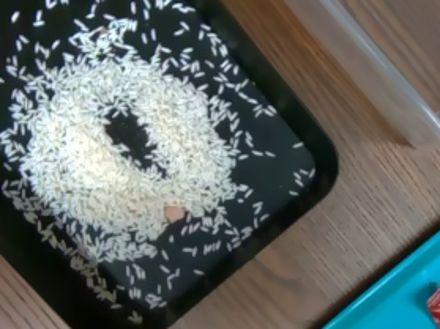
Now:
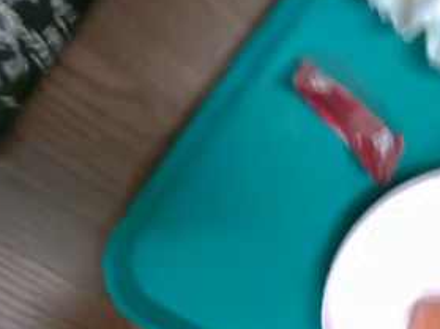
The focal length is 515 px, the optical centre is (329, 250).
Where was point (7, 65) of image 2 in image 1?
[207, 248]
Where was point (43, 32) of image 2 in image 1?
[242, 230]
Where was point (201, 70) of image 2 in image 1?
[352, 276]
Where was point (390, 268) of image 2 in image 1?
out of view
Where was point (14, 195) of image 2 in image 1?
out of view
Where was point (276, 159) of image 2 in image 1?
out of view
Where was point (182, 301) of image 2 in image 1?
out of view
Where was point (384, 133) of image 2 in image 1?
out of view
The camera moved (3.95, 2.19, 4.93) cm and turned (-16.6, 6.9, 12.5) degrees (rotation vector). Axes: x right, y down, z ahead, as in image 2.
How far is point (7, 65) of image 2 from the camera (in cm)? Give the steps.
In image 1: (207, 248)
Lens distortion: too large to triangulate
Depth by eye ≈ 26.3 cm
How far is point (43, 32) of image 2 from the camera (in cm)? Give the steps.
In image 1: (242, 230)
Lens distortion: small
Without the rotation = (242, 230) rotated by (16.6, -6.9, -12.5) degrees = (151, 101)
Disparity in x = 151 - 43 = 108 px
Pixels from centre = 151 - 329 = -178 px
Depth = (focal length · move right - pixels from centre · move ahead) / disparity = (515 · 3.95 - (-178) · 4.93) / 108 = (2034.25 - (-877.54)) / 108 = 2911.79 / 108 = 27.0 cm
